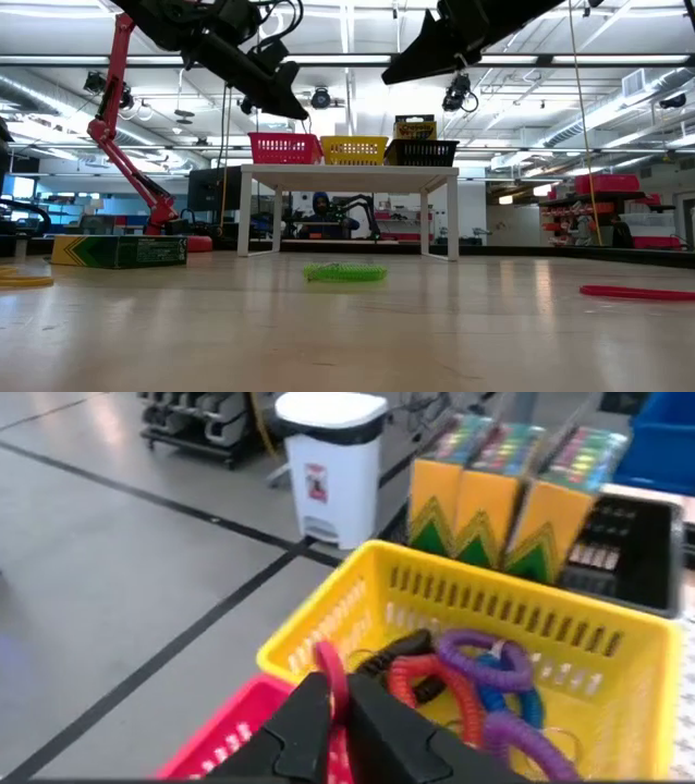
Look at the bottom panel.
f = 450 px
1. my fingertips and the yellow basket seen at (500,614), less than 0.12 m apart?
no
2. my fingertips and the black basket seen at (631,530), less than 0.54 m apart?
yes
